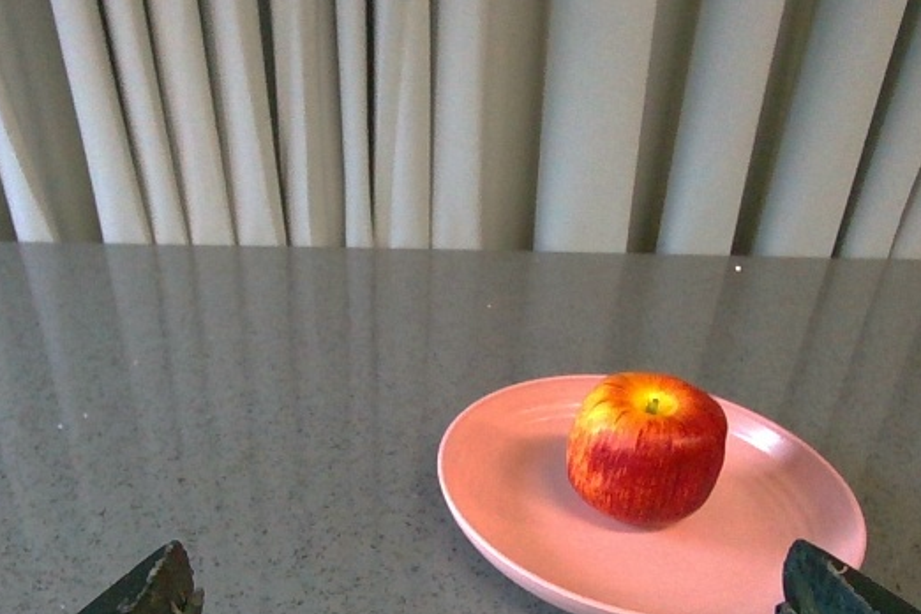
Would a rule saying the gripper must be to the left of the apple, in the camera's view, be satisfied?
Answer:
yes
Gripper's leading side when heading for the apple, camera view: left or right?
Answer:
right
